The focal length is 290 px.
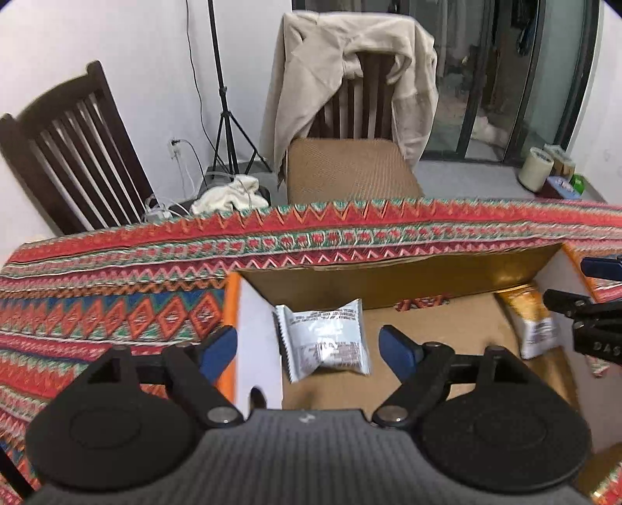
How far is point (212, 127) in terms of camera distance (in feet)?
4.375

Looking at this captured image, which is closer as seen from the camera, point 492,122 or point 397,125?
point 397,125

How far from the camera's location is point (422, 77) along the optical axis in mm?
737

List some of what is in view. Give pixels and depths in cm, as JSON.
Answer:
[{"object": "cardboard box", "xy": [389, 280], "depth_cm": 22.5}, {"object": "worktop", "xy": [117, 295], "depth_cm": 26.8}]

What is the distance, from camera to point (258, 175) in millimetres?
1570

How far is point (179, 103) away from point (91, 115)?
60.7 centimetres

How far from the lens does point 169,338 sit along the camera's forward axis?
237 mm

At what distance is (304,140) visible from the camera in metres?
0.894

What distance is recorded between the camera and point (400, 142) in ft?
2.986

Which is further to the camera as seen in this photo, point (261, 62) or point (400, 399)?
point (261, 62)

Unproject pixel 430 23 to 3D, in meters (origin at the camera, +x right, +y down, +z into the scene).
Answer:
(0.818, -1.593, 1.343)

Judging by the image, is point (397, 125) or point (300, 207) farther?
point (397, 125)

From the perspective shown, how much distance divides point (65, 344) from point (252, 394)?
9.40 inches

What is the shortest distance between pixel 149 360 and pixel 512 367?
122mm

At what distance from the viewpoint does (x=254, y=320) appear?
0.663 ft

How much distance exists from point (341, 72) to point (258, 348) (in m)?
0.843

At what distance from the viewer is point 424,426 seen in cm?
5.3

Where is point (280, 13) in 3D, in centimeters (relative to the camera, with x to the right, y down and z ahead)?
(-13.7, -117.0, 101.0)
